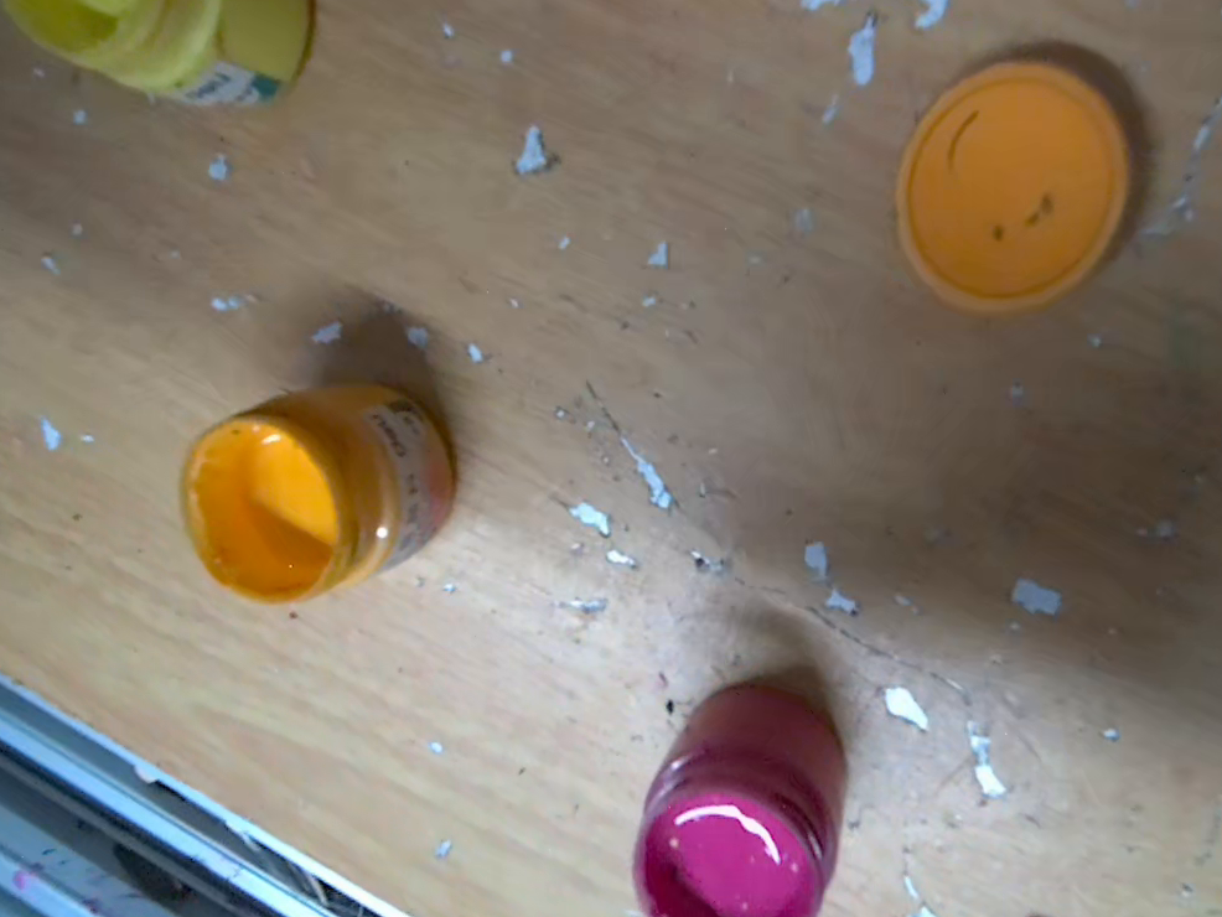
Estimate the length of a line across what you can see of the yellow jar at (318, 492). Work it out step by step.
True size ~ 3.1 cm
Edges: (287, 396), (349, 583)
Size in the image = sqrt((349 - 287)**2 + (583 - 396)**2) = 197 px
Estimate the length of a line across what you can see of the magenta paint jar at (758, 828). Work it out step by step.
True size ~ 3.1 cm
Edges: (645, 804), (837, 845)
Size in the image = sqrt((837 - 645)**2 + (845 - 804)**2) = 196 px
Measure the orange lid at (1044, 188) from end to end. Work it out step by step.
True size ~ 3.2 cm
Edges: (897, 188), (1129, 188)
Size in the image = 1129 - 897 = 232 px
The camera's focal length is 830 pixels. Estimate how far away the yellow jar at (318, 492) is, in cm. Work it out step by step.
Distance from the camera = focal length * true size / size in the image = 830 * 3.1 / 197 = 13.1 cm
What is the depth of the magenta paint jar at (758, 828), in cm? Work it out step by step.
Distance from the camera = focal length * true size / size in the image = 830 * 3.1 / 196 = 13.1 cm
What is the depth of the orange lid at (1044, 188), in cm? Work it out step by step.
Distance from the camera = focal length * true size / size in the image = 830 * 3.2 / 232 = 11.4 cm
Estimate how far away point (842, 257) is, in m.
0.137
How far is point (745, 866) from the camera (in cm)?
13.2
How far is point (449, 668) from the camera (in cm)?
17.2
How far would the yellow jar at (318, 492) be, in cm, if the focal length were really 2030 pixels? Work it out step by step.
Distance from the camera = focal length * true size / size in the image = 2030 * 3.1 / 197 = 31.9 cm
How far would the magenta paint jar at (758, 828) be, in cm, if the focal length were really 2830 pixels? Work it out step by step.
Distance from the camera = focal length * true size / size in the image = 2830 * 3.1 / 196 = 44.8 cm
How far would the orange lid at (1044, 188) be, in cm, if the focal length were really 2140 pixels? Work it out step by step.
Distance from the camera = focal length * true size / size in the image = 2140 * 3.2 / 232 = 29.5 cm
